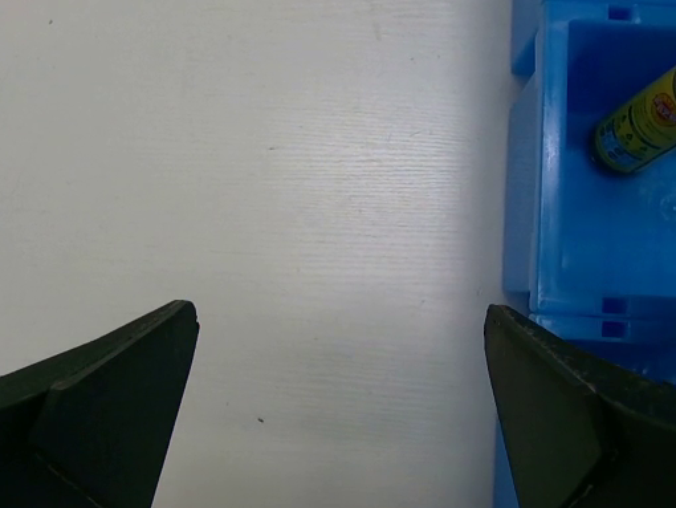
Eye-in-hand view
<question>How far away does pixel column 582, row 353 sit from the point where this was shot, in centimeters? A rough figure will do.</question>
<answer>10 centimeters</answer>
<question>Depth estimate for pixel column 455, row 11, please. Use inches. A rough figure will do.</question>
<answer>14 inches</answer>
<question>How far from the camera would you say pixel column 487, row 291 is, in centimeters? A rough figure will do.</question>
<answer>34 centimeters</answer>
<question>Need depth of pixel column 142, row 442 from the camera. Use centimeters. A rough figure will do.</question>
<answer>12 centimeters</answer>
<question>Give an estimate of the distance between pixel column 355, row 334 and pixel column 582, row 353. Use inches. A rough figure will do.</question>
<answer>10 inches</answer>
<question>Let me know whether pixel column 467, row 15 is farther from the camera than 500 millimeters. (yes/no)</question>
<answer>no</answer>
